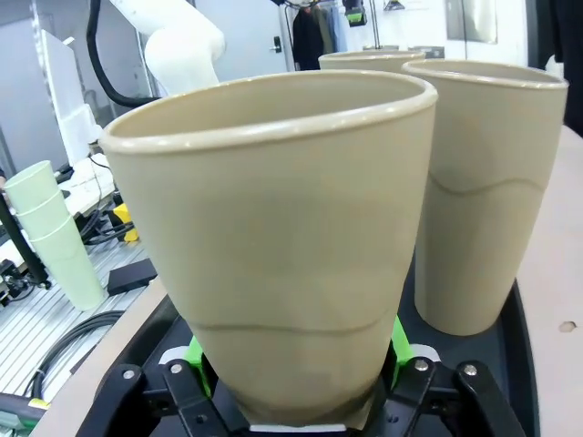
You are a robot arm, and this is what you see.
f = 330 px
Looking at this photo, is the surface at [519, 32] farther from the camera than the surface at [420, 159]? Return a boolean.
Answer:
true
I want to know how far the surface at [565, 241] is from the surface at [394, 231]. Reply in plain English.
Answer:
I get 290 mm.
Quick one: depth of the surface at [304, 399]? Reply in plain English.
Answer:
About 100 mm.
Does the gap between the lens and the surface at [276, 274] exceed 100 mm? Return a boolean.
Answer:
false
